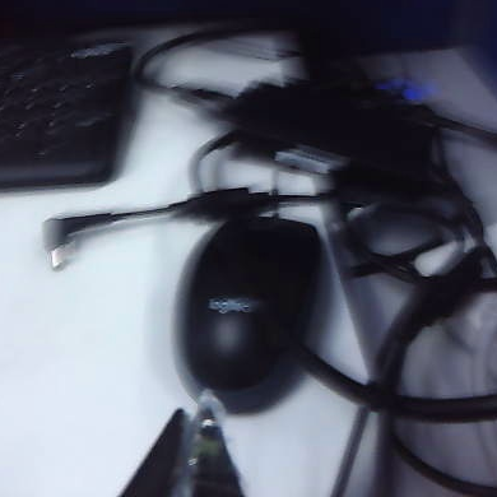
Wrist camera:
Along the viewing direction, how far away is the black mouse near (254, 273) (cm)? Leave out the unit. 25.2
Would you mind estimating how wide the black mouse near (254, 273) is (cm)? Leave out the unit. 5.5
